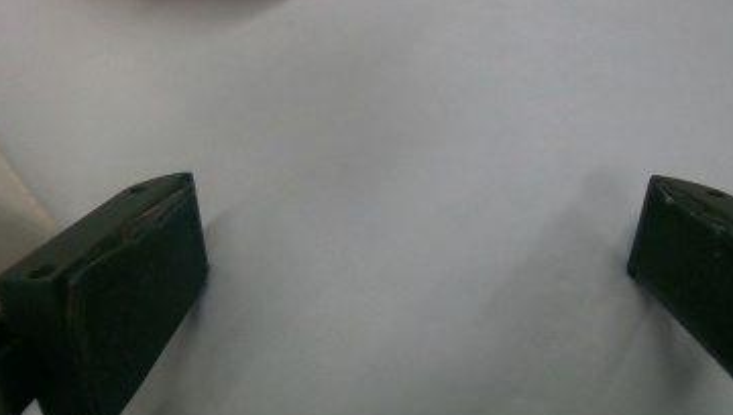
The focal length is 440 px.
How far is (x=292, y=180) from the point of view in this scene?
108 millimetres

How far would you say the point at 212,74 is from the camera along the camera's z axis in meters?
0.121

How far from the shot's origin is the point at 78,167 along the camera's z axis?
11.0 cm

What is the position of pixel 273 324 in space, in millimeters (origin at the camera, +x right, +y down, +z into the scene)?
(-19, 25, 95)

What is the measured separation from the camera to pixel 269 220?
0.104 m

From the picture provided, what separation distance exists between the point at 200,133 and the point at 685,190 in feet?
0.349

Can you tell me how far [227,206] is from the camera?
0.106m

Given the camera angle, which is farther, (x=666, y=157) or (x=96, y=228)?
(x=666, y=157)

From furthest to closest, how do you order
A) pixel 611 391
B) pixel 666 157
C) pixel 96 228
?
pixel 666 157, pixel 611 391, pixel 96 228

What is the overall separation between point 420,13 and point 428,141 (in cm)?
4.4

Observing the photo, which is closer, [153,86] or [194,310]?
[194,310]

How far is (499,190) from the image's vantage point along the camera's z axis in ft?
0.348

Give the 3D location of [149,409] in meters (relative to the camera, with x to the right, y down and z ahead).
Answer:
(-0.042, 0.040, 0.089)

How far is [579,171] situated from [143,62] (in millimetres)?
119

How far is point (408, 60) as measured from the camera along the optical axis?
12.2cm

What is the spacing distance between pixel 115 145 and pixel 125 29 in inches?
1.51

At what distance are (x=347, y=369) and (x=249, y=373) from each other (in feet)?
0.065

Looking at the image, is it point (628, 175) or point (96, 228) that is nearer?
point (96, 228)

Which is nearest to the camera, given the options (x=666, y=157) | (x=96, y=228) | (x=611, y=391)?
(x=96, y=228)

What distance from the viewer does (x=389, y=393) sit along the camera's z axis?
0.293ft

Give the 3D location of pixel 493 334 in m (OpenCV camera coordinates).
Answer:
(0.027, 0.027, 0.093)

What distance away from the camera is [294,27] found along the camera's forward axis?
0.127m
